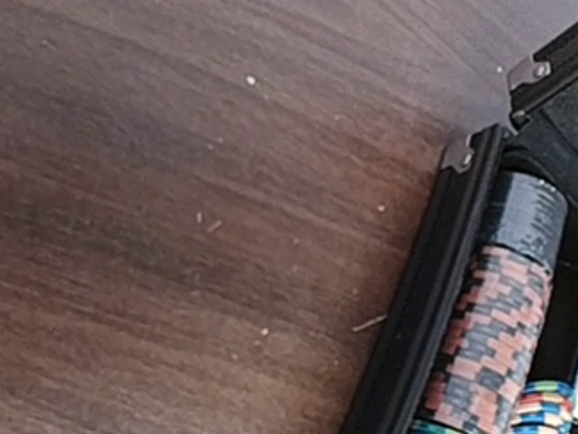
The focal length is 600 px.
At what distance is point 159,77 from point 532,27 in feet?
0.73

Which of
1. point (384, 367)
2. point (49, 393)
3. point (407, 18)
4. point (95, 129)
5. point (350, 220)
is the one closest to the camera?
point (49, 393)

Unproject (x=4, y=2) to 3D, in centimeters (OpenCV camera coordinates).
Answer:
(-9.3, -7.4, 17.7)

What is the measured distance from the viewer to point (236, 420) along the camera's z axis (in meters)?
0.19

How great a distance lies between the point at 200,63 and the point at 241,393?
0.12 meters

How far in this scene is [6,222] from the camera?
16.7cm

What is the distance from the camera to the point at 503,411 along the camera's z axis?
192 mm

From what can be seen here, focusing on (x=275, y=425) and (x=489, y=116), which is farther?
(x=489, y=116)

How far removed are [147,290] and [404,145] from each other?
124 mm

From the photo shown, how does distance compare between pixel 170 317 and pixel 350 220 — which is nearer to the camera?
pixel 170 317

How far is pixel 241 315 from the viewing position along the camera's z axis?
0.654 feet

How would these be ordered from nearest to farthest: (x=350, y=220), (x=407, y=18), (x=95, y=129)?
(x=95, y=129), (x=350, y=220), (x=407, y=18)

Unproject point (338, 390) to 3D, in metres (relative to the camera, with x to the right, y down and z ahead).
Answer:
(0.018, 0.063, 0.213)

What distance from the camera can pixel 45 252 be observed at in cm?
17.1

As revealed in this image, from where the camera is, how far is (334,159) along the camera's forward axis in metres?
0.23

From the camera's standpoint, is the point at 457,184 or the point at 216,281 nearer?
the point at 216,281

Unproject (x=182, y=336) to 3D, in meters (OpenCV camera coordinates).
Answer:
(-0.034, 0.038, 0.188)

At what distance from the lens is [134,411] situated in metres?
0.18

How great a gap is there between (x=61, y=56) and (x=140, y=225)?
63 mm

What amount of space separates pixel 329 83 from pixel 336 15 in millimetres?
33

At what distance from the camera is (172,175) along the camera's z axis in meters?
0.20

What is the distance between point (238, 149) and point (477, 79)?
13.7 centimetres

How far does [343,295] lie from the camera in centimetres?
22.1
